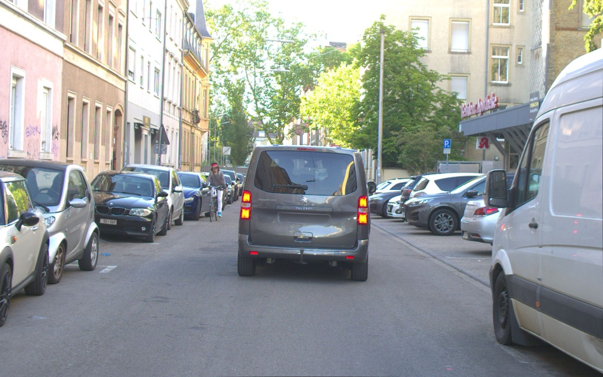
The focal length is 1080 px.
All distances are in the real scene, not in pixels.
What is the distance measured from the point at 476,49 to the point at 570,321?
61.0m

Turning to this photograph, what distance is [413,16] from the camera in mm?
67124

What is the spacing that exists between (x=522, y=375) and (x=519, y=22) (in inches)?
2420

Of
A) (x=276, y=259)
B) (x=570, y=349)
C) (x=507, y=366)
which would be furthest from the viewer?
(x=276, y=259)

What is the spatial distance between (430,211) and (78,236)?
15204 millimetres

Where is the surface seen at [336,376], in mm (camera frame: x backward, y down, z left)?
(-7900, 1402, -272)

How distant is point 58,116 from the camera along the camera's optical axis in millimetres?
29030

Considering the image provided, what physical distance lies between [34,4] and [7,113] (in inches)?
136

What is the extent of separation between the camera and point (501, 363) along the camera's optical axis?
8886 mm

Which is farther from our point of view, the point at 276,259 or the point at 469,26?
the point at 469,26

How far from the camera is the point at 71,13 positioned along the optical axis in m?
29.9

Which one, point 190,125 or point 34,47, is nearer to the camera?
point 34,47

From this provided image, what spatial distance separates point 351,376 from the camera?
26.0ft

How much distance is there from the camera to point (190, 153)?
64.8 meters

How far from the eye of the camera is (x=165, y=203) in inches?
884

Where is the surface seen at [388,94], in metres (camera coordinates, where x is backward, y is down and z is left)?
(-60.21, -5.03, -4.97)

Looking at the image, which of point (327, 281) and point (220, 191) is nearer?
point (327, 281)

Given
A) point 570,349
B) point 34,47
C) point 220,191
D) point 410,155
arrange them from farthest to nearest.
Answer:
point 410,155
point 220,191
point 34,47
point 570,349

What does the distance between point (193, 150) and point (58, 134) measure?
3864 cm

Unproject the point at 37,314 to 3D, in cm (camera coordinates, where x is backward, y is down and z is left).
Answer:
(-1099, 132, 267)

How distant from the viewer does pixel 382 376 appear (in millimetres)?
7936

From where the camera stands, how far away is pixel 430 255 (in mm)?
21127

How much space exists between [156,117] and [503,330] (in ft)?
132
